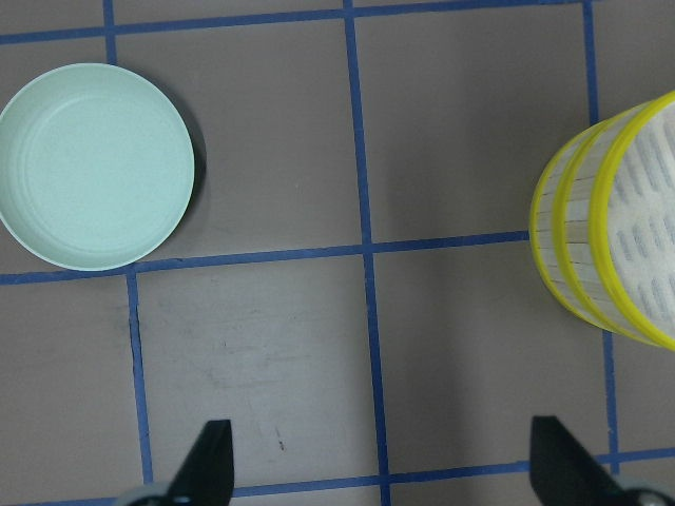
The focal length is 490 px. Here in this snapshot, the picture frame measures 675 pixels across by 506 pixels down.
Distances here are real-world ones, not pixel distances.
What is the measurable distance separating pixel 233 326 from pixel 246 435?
11.4 centimetres

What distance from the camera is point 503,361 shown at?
502 mm

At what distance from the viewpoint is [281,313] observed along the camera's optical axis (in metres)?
0.50

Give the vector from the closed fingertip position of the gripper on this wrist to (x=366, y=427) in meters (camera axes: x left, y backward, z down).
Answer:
(-0.013, -0.341, 0.122)

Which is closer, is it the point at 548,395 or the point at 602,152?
the point at 602,152

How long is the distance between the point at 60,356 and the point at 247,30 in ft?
1.25

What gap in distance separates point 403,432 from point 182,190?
33.1 centimetres

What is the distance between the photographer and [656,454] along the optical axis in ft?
1.66

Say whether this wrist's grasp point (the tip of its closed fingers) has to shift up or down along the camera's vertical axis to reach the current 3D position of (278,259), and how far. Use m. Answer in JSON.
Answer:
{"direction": "up", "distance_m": 0.051}

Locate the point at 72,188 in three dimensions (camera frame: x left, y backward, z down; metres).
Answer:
(0.270, -0.488, -0.064)

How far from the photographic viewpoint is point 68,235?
0.49m

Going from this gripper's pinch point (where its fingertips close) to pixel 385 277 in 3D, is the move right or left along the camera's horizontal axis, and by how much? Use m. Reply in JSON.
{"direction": "right", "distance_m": 0.032}

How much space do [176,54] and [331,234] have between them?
24.0cm

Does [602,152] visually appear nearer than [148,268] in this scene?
Yes

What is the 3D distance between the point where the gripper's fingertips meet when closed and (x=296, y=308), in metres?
0.34

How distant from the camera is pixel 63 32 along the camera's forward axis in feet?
1.60

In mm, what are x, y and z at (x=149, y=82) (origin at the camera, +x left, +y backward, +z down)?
(184, -464, -161)

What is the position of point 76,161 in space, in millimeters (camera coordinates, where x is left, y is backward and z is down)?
(266, -487, -90)

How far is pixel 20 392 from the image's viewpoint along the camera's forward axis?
495mm

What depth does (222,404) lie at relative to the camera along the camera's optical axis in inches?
19.63

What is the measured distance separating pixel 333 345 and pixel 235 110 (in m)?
0.26

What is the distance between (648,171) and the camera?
1.356 feet

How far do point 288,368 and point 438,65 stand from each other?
34.4 centimetres

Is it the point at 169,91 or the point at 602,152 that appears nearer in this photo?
the point at 602,152

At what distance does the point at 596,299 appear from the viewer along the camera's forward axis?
0.41 m
